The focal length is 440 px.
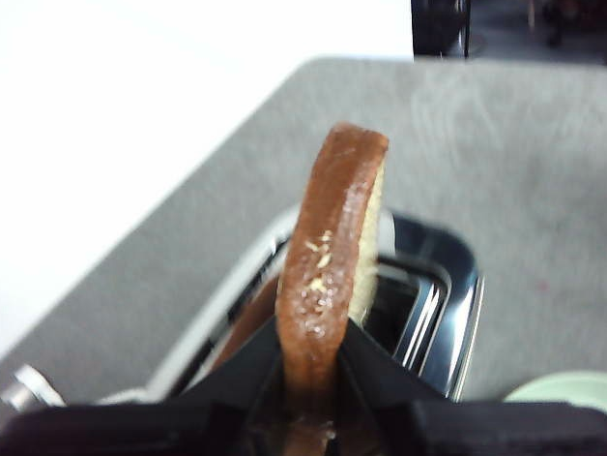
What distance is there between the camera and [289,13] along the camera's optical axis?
3.002 ft

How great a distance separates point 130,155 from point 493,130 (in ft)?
1.767

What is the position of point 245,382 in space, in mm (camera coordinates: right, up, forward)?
(-11, -30, 85)

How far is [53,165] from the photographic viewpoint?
54.9 cm

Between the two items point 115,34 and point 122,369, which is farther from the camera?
point 115,34

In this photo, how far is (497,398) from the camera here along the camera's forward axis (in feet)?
1.245

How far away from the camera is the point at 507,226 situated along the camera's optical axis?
0.519 m

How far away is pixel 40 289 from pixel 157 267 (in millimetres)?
143

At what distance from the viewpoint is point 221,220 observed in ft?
2.103

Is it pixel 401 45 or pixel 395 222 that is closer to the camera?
pixel 395 222

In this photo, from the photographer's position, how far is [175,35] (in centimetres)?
67.2

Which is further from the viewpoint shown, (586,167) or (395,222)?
(586,167)

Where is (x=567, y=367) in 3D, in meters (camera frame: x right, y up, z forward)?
(0.233, -0.123, 0.386)

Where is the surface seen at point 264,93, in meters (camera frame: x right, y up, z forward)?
(-0.080, 0.275, 0.898)

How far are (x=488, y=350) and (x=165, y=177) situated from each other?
538 mm

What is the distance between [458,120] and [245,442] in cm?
70.1

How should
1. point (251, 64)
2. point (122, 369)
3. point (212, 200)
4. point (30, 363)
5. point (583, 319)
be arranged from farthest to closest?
point (251, 64), point (212, 200), point (30, 363), point (122, 369), point (583, 319)

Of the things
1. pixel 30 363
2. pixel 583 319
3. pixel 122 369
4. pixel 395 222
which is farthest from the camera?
pixel 30 363

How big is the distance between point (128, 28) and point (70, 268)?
333mm

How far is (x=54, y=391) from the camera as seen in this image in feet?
1.538

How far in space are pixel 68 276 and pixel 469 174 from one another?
22.04 inches

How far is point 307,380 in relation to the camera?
0.314 ft

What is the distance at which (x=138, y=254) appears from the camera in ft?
2.044
